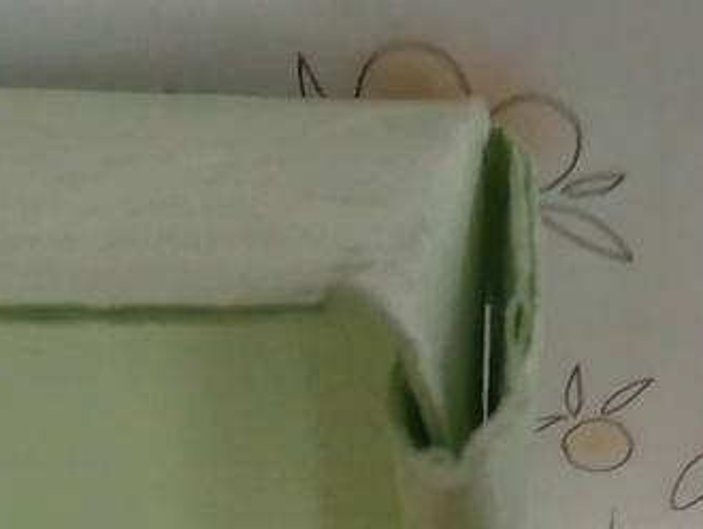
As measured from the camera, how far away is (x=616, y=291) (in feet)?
0.255

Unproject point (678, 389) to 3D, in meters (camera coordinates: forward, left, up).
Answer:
(0.082, -0.034, -0.013)

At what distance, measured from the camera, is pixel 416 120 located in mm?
69

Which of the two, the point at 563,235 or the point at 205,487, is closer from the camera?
the point at 563,235

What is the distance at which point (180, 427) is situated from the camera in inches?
3.83

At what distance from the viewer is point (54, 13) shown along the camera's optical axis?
0.255ft

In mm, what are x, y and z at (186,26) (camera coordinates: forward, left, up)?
(75, 14, 20)

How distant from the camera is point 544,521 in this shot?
9.9 centimetres

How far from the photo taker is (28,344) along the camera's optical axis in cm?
9.7

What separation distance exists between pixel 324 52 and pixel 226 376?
3.8 cm

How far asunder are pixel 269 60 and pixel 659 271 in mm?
40

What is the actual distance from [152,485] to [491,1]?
0.227 feet

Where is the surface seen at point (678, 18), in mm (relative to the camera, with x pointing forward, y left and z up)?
(63, -25, 19)

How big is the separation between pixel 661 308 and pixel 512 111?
0.024 meters

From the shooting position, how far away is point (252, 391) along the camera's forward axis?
0.093m

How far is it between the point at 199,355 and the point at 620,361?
0.147 ft

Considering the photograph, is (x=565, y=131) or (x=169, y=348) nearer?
(x=565, y=131)

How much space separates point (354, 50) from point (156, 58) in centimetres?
1.8

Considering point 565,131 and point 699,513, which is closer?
point 565,131

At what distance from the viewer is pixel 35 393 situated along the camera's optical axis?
99 millimetres

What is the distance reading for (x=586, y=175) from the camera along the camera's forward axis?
7.2 cm
